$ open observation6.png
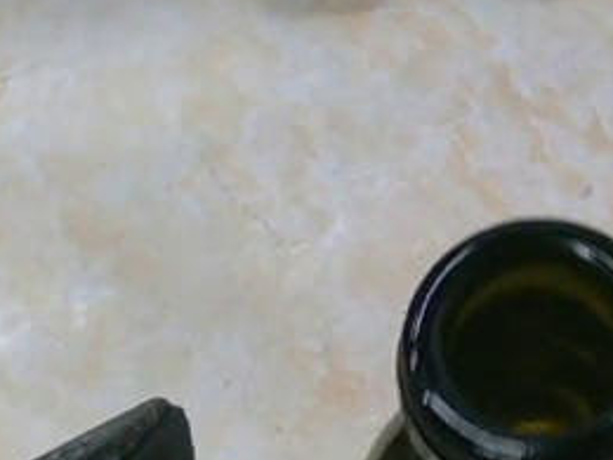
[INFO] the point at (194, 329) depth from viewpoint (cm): 43
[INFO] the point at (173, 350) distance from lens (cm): 42
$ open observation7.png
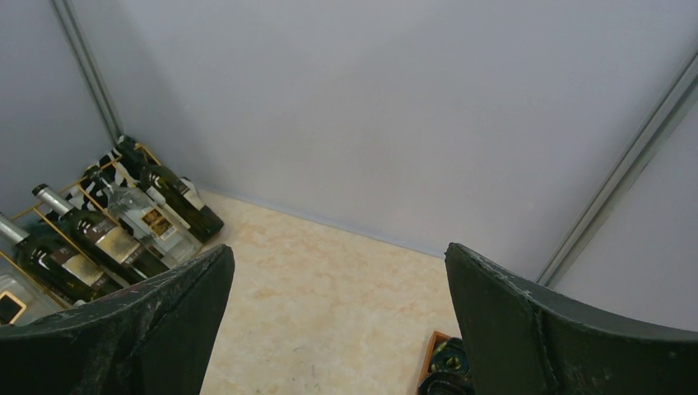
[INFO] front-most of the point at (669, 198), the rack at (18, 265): point at (669, 198)
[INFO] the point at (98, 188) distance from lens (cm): 75
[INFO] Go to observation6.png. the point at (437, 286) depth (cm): 10
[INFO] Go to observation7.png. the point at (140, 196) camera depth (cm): 77
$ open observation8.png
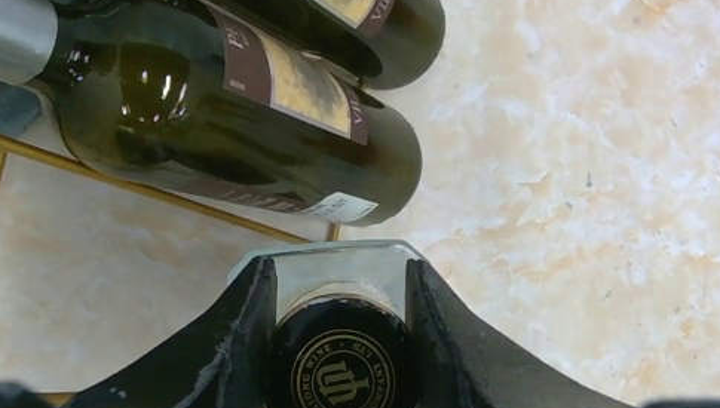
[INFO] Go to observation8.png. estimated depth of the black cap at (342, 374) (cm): 11
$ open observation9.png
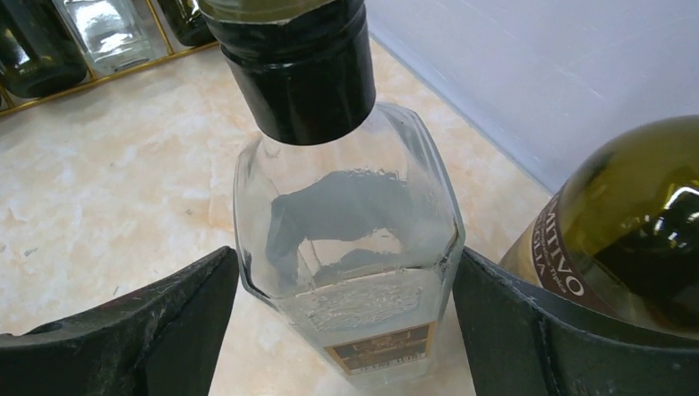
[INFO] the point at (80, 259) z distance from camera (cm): 32
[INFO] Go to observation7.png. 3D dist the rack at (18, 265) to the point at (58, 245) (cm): 7
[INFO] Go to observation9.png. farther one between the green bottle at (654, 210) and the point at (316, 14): green bottle at (654, 210)
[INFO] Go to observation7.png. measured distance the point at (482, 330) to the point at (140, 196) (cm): 83
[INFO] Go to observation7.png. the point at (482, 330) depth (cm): 11
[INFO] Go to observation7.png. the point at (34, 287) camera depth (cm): 61
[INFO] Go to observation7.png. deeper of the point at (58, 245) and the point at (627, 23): point at (58, 245)
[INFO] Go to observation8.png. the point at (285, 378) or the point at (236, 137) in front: point at (285, 378)
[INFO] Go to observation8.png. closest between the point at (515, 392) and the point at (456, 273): point at (515, 392)
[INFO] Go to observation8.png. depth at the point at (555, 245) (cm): 45
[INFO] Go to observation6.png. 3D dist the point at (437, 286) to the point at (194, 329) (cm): 33
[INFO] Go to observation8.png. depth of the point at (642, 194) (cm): 47
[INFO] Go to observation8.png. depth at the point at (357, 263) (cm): 14
